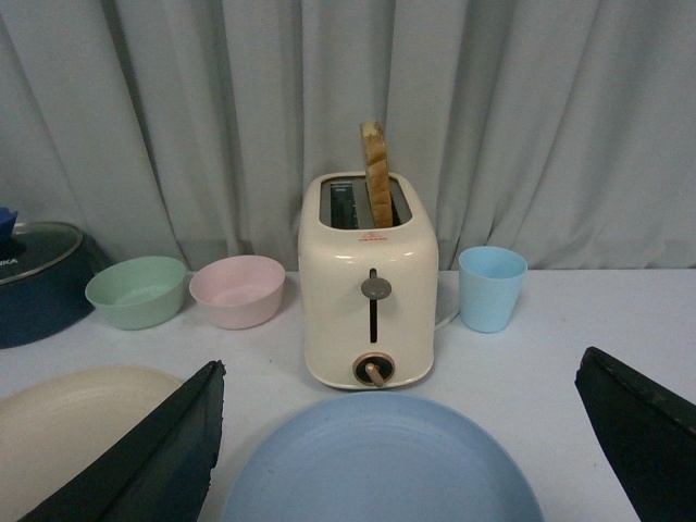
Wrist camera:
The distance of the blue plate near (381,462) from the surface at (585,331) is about 299 mm.
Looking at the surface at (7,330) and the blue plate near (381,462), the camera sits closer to the blue plate near (381,462).
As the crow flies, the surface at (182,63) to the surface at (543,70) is 367 mm.
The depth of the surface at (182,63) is 437 mm.
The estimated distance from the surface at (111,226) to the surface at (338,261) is 378 mm.
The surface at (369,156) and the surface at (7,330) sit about 445 mm from each other.
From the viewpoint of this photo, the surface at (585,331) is 496 mm away.
